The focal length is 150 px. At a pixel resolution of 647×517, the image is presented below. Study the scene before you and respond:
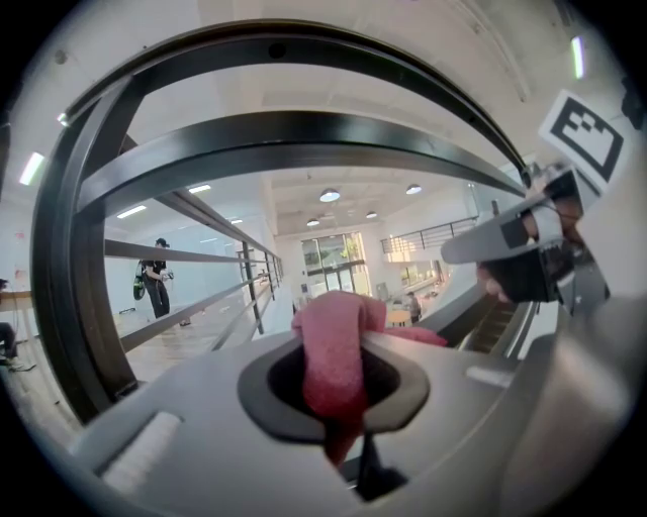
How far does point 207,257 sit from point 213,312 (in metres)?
2.748

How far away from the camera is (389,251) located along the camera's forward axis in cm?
715.0

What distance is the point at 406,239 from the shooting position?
20.526ft

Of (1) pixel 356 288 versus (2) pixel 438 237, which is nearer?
(2) pixel 438 237

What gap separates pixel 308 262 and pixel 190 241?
4924mm

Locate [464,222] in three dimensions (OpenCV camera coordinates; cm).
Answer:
(454.7, -99.3, 393.0)

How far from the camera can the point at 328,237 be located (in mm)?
7544

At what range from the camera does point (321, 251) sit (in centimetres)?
745.2

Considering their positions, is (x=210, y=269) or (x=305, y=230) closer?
(x=210, y=269)

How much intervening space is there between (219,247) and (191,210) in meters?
4.205

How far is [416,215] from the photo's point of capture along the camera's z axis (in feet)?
19.011

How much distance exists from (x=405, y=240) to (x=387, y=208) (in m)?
1.777

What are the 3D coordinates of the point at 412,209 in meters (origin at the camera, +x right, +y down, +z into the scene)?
(3.753, -1.871, 5.915)

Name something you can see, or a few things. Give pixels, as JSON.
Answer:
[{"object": "cloth", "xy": [334, 343]}, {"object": "rail", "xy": [302, 135]}]

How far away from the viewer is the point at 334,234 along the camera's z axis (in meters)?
7.564

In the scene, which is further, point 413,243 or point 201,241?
point 413,243

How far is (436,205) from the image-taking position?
16.011 ft

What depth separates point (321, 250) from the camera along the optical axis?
7460 millimetres
